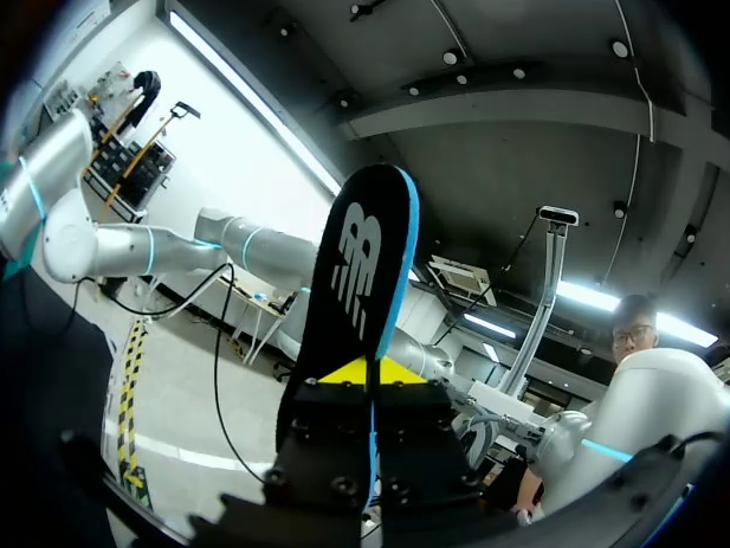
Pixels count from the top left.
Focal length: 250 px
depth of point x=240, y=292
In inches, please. I'd estimate 97.6 inches.
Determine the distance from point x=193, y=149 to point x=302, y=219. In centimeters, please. I get 176.3 centimeters.
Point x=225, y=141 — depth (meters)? It's 2.324 meters away.
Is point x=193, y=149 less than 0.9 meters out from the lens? No.
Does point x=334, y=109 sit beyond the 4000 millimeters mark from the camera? No.
